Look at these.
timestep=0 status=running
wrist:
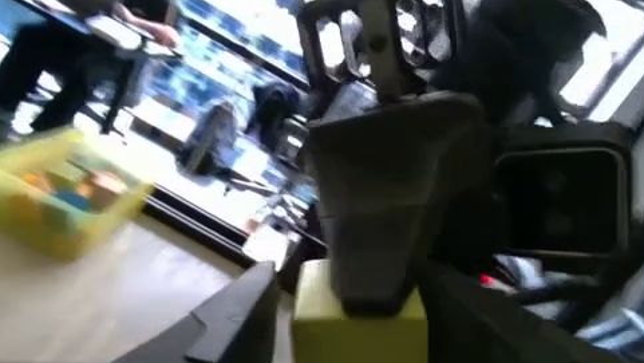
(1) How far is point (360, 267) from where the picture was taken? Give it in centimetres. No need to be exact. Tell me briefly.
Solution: The distance from the camera to point (360, 267) is 10 cm.
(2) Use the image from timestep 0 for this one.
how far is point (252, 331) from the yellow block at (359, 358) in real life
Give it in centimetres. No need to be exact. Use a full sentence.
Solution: The 3D distance between the yellow block at (359, 358) and point (252, 331) comes to 3 cm.
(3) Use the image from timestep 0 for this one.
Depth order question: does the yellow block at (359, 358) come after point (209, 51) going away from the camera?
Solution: No.
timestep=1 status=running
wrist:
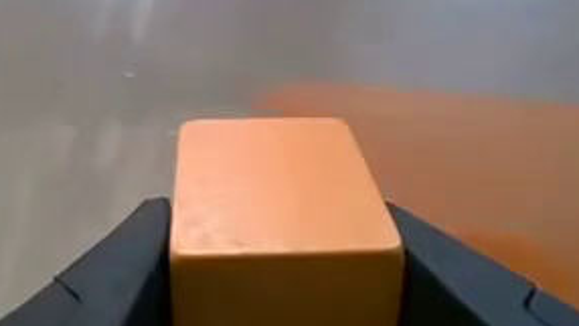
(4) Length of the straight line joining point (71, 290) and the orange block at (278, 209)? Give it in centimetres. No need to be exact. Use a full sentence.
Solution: The 3D distance between point (71, 290) and the orange block at (278, 209) comes to 3 cm.
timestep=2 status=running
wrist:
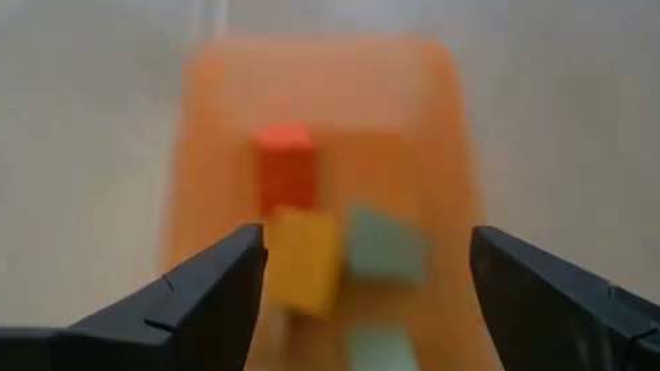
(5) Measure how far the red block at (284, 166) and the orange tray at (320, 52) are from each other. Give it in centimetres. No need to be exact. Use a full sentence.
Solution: Going straight from the red block at (284, 166) to the orange tray at (320, 52) covers 7 cm.
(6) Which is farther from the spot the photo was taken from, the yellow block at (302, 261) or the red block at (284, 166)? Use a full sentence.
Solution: Of the yellow block at (302, 261) and the red block at (284, 166), the one sitting further away is the red block.
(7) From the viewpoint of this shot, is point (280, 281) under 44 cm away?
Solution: Yes.
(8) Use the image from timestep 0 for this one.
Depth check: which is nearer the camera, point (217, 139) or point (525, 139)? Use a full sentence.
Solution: Between point (217, 139) and point (525, 139), the one closer to the camera is point (525, 139).
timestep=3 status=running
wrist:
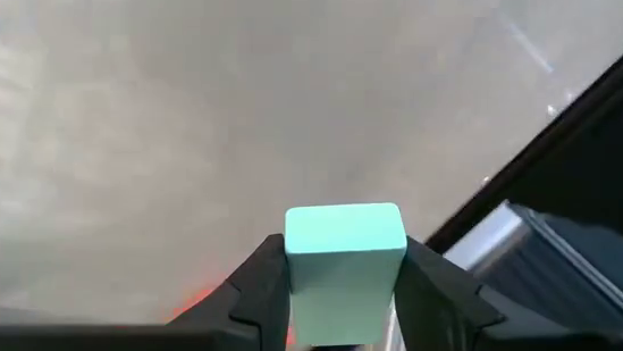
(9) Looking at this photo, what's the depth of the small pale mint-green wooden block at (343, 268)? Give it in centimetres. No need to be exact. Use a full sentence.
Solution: The small pale mint-green wooden block at (343, 268) sits 10 cm from the camera.
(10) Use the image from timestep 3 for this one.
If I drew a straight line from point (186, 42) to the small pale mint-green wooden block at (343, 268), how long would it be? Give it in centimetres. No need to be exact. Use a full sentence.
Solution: The Euclidean distance from point (186, 42) to the small pale mint-green wooden block at (343, 268) measures 8 cm.
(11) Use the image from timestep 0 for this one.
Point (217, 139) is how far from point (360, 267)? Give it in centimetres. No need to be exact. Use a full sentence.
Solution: The real-world distance between point (360, 267) and point (217, 139) is approximately 302 cm.
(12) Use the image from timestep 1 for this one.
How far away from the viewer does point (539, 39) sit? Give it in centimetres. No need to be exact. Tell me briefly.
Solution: The camera is separated from point (539, 39) by 32 cm.
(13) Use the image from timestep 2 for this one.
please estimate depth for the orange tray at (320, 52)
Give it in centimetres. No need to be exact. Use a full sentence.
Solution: Relative to the camera, the orange tray at (320, 52) sits at a depth of 21 cm.
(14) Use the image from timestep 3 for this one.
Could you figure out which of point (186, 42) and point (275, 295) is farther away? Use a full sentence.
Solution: Of point (186, 42) and point (275, 295), the one with the larger depth is point (186, 42).
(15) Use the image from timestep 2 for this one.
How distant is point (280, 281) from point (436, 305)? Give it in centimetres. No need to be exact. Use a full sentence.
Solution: Measured point to point, point (436, 305) and point (280, 281) are 8 cm apart.
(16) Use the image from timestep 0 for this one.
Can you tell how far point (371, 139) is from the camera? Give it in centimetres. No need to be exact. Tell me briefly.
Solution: Point (371, 139) appears at a camera distance of 14 cm.
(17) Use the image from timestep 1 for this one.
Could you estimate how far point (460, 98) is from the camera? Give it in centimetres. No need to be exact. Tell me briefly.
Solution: The picture puts point (460, 98) at a depth of 29 cm.
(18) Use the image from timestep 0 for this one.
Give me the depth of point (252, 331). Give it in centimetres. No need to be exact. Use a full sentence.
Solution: Seen from the camera, point (252, 331) lies at a depth of 7 cm.
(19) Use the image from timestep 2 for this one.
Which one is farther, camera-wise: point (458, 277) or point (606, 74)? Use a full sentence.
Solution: Between point (606, 74) and point (458, 277), the one that lies farther from the camera is point (606, 74).
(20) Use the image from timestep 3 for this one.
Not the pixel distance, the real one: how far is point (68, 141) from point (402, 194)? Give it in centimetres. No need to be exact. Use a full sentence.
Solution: Taking depth into account, point (68, 141) and point (402, 194) are 14 cm apart.
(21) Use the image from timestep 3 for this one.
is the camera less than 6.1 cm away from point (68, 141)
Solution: No.
